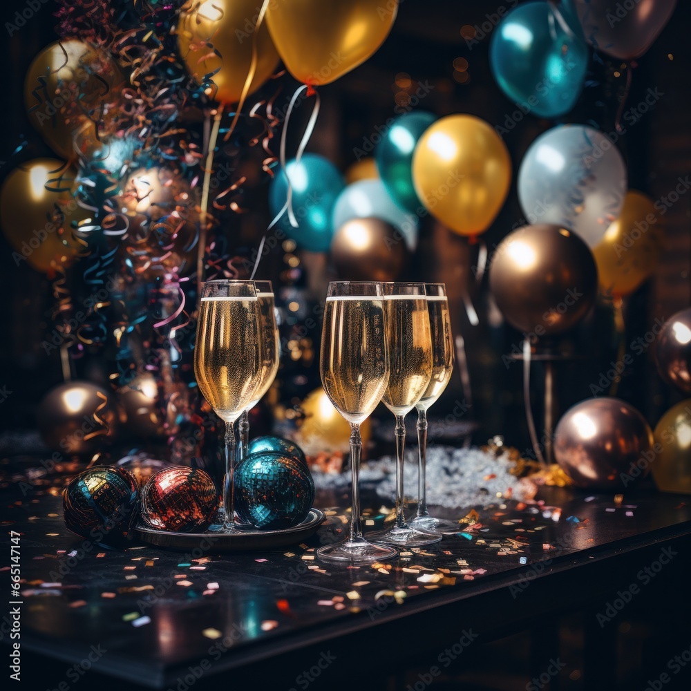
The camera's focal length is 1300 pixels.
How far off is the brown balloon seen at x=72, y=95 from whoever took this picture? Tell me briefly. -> Looks like 2.58 meters.
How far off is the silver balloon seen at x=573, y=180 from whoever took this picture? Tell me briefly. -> Looks like 3.03 meters.
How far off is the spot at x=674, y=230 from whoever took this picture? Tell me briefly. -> Looks like 4.13 meters.
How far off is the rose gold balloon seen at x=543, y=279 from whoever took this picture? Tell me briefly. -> Looks like 2.74 meters.
